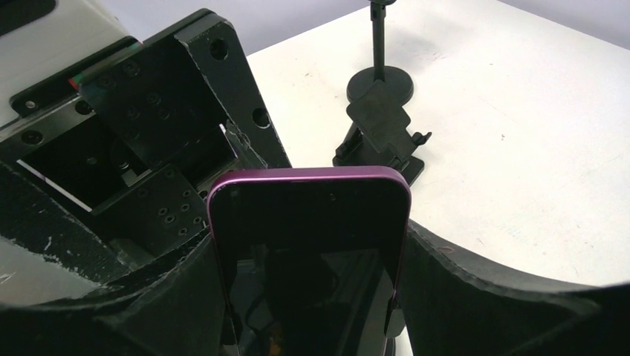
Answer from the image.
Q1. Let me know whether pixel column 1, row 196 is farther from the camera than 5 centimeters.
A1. Yep.

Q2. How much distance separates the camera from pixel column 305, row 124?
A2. 53.5 centimeters.

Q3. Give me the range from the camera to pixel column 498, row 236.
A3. 36.3 centimeters.

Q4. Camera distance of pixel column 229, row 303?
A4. 12.3 centimeters.

